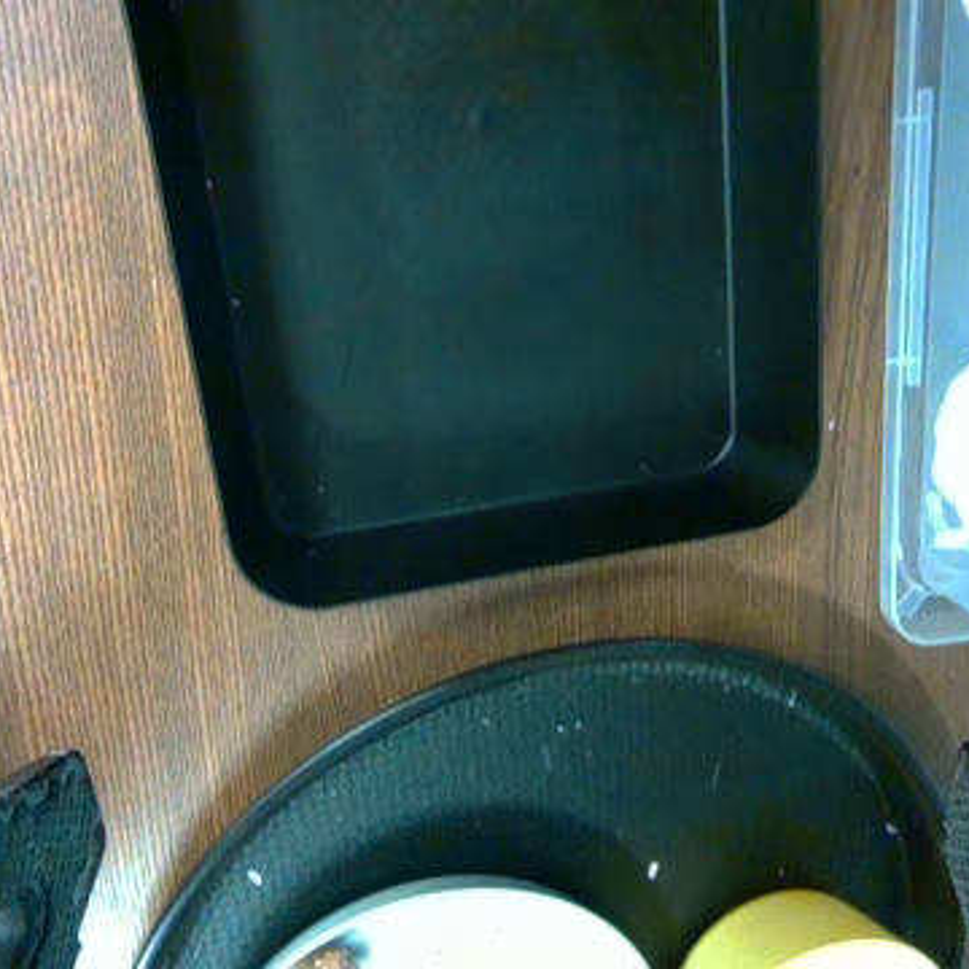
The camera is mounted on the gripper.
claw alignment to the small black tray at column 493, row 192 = 12 mm to the left and 34 mm up
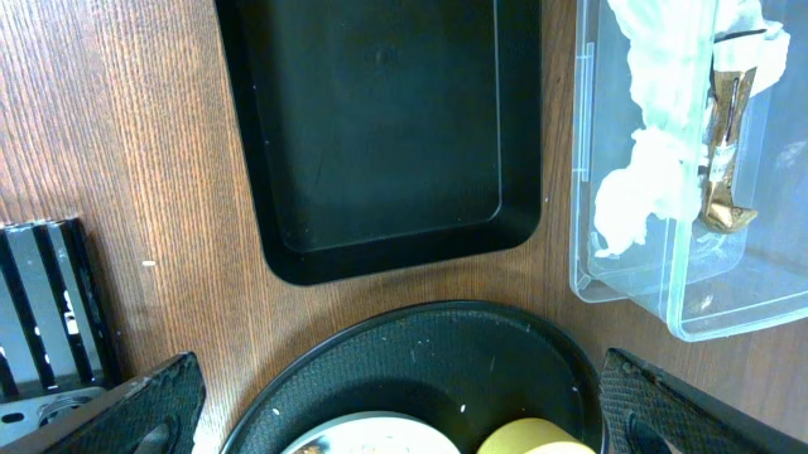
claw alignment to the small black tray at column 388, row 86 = 12 mm to the left and 36 mm up
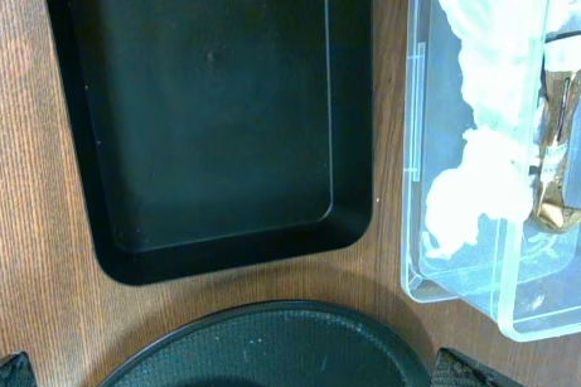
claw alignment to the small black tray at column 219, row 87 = 12 mm to the left and 35 mm up
